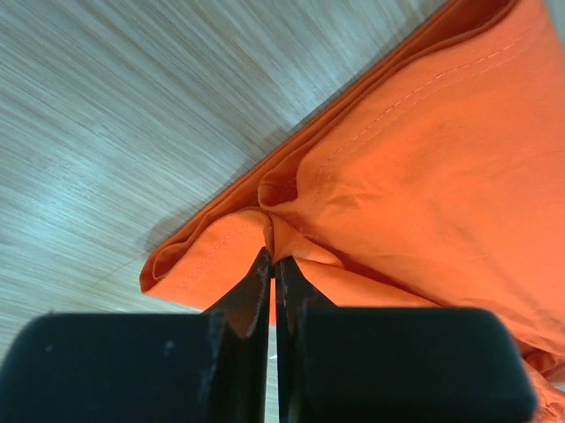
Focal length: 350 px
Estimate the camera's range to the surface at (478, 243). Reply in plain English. The depth is 20.9 cm.
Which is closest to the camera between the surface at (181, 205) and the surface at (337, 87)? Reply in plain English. The surface at (337, 87), by the look of it.
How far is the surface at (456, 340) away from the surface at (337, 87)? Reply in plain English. That's roughly 11.0 cm.
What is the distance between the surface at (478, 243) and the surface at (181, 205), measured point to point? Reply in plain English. Around 17.4 cm, point to point.
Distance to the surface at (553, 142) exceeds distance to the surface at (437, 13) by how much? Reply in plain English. 4.6 cm more distance.
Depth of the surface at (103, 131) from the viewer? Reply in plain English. About 12.9 cm from the camera.
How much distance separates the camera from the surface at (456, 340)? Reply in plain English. I'd estimate 3.2 cm.
